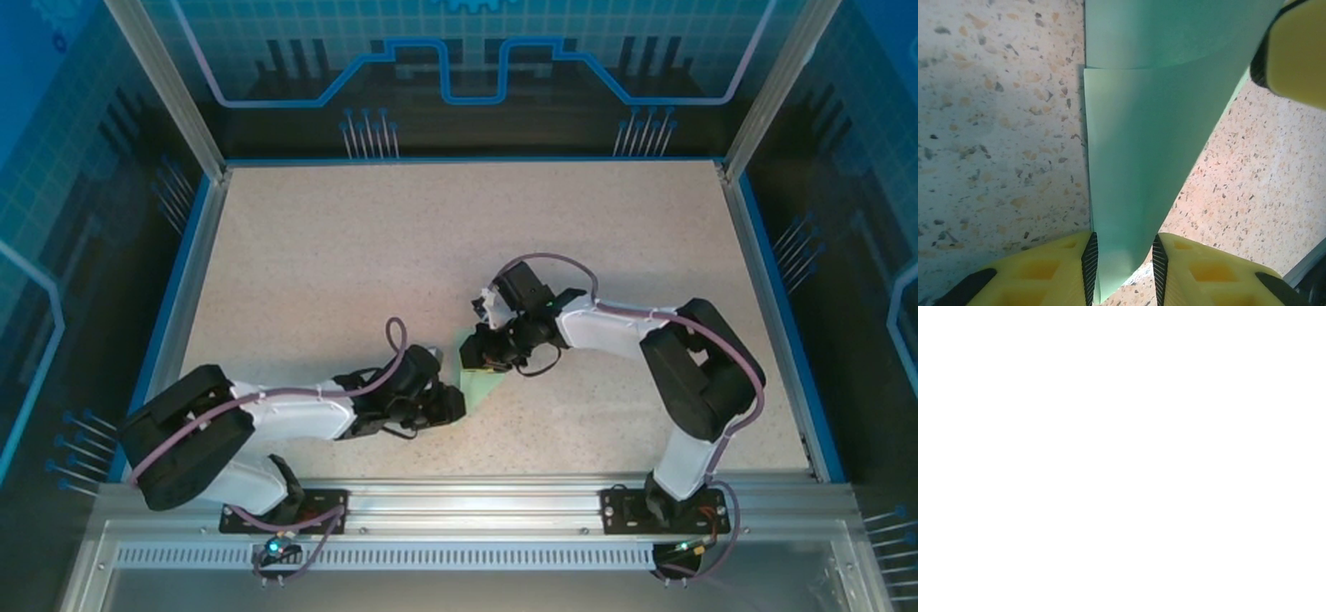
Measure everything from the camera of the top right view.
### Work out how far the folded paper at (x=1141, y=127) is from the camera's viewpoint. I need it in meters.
0.099 meters.

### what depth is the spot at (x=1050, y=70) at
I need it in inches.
3.0 inches.

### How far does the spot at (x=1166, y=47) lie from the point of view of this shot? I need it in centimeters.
10.0 centimeters.

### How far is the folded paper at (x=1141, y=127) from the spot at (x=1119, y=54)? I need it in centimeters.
2.9 centimeters.

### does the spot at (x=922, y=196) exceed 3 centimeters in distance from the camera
Yes.

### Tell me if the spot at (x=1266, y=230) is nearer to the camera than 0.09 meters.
No.

